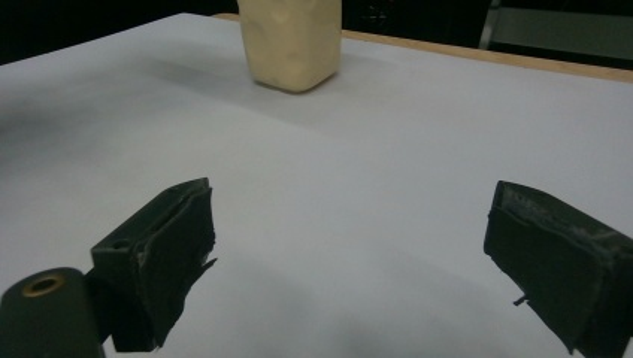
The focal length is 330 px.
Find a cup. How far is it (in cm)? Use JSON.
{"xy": [293, 41], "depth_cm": 29.6}
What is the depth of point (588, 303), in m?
0.062
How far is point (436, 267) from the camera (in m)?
0.172
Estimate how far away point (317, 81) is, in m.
0.336
